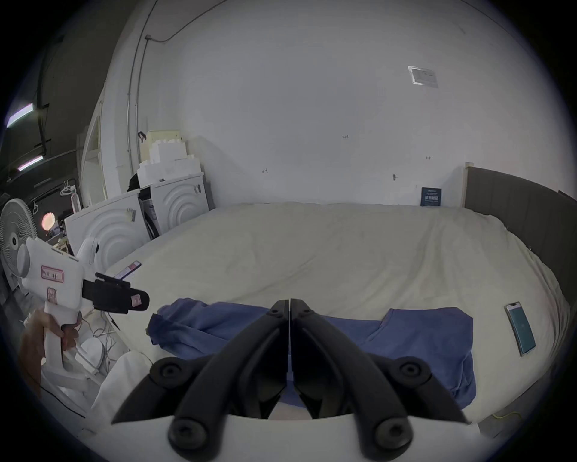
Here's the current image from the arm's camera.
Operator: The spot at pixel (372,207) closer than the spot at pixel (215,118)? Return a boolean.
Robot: true
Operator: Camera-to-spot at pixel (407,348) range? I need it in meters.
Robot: 0.18 m
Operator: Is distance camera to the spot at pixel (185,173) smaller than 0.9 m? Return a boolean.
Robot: false
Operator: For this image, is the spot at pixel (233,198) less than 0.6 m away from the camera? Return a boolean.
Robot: false
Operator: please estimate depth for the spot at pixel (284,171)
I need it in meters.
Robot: 1.26 m
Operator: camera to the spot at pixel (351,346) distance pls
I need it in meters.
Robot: 0.06 m
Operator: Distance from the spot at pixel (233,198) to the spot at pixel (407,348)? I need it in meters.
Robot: 1.58 m
